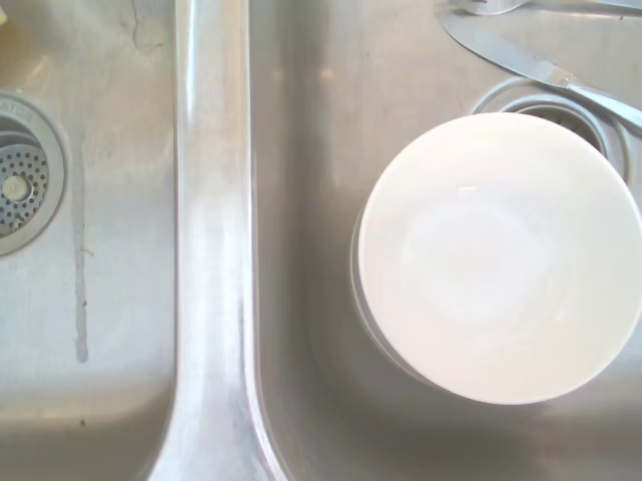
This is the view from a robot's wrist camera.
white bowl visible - True
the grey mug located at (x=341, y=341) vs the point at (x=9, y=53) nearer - Grey mug not visible
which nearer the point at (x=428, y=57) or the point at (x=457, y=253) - The point at (x=457, y=253)
